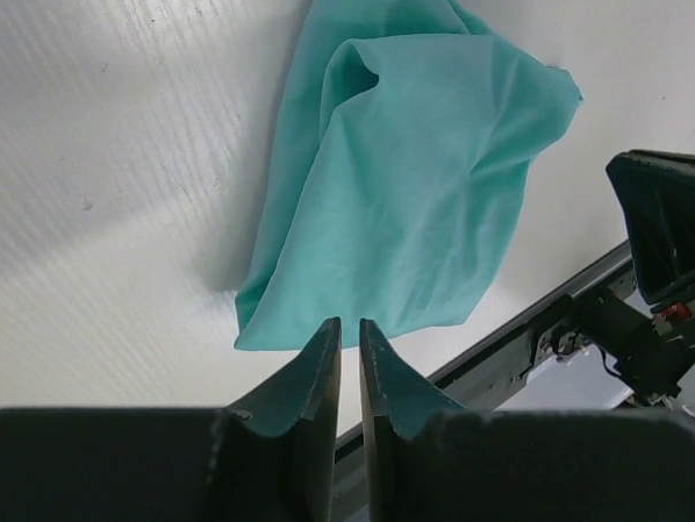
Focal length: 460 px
Query: Ranking pixel column 221, row 329 and pixel column 337, row 269 by distance from the camera, which comes out farther?
Result: That would be pixel column 221, row 329.
Query: From the camera, how far is pixel column 314, row 137? Answer in cm.
Result: I'd say 21.4 centimetres.
Query: Would you say pixel column 231, row 250 or pixel column 429, row 47 is farther from the camera?
Result: Pixel column 231, row 250.
